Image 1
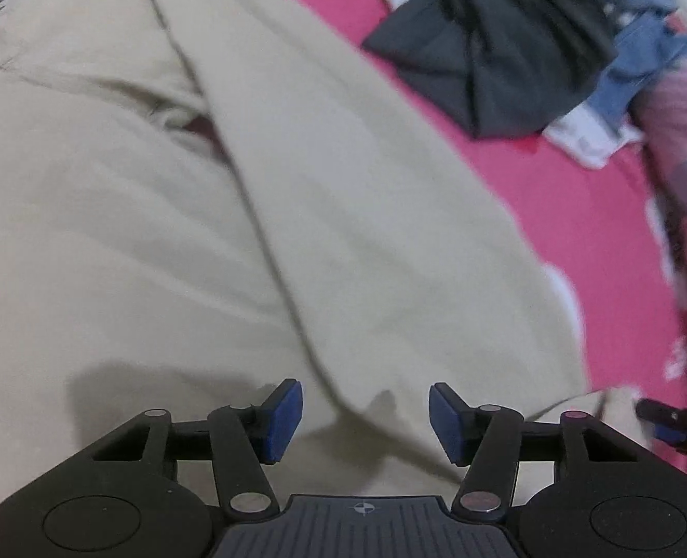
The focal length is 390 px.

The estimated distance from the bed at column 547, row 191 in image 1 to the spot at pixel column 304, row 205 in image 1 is 23.9 centimeters.
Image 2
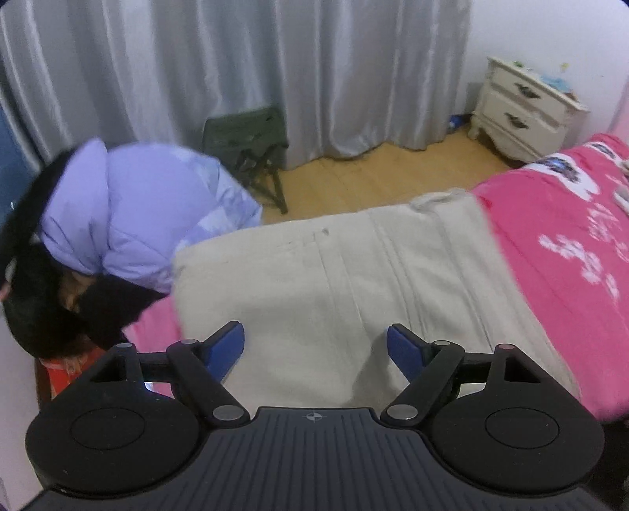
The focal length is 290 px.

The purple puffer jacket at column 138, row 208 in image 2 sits 38.8 centimeters from the camera.
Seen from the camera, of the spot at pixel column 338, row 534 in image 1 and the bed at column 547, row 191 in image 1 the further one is the bed at column 547, row 191 in image 1.
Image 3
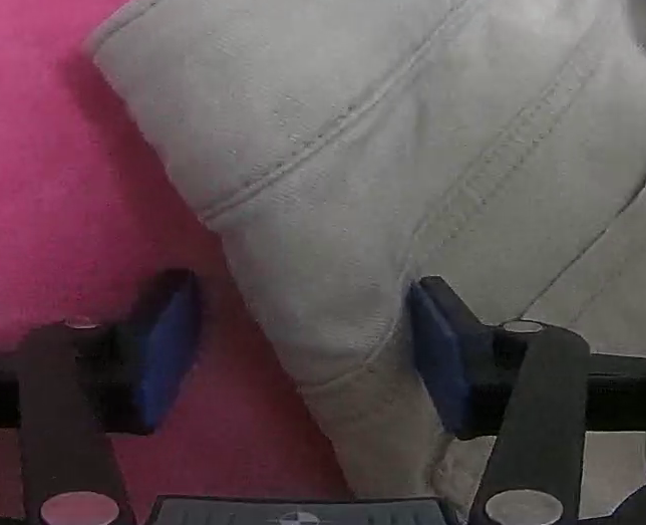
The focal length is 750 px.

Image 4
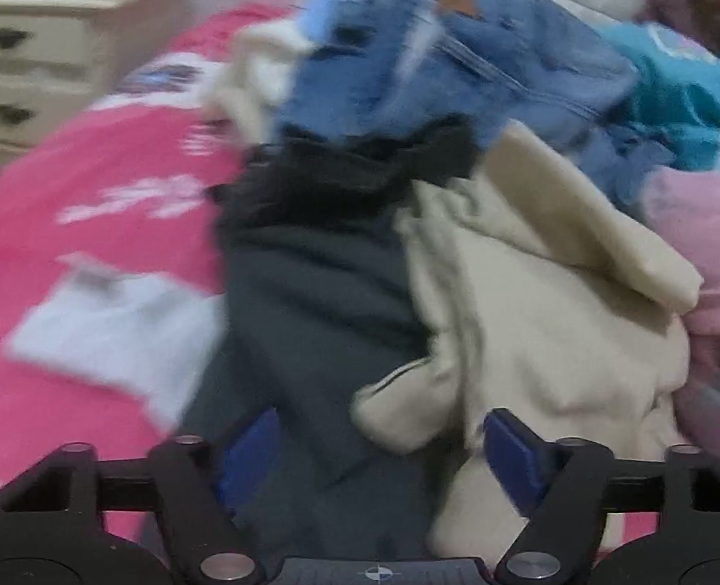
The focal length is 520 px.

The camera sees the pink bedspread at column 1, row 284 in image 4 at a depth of 34.3 centimeters.
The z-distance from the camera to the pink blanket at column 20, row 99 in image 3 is 14.3 centimeters.
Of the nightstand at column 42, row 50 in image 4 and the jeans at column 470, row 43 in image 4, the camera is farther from the nightstand.
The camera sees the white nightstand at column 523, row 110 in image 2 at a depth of 105.2 centimeters.
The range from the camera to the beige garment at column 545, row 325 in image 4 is 29.1 centimeters.
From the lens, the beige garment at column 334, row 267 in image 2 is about 17.5 centimeters away.
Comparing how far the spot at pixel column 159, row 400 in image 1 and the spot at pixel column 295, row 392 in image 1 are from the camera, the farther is the spot at pixel column 159, row 400 in image 1.
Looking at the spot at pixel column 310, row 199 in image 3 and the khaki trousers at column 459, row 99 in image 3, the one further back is the khaki trousers at column 459, row 99 in image 3.
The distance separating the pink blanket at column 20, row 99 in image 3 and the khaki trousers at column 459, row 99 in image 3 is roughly 9.4 centimeters.
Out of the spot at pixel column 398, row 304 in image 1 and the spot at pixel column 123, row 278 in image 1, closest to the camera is the spot at pixel column 123, row 278 in image 1.
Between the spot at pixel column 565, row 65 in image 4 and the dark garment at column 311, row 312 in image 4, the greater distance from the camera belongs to the spot at pixel column 565, row 65 in image 4.
